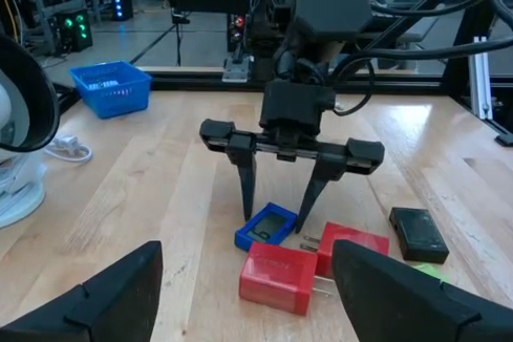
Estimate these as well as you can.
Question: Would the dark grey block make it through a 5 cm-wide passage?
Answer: Yes.

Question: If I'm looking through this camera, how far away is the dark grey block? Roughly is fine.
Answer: 31 cm.

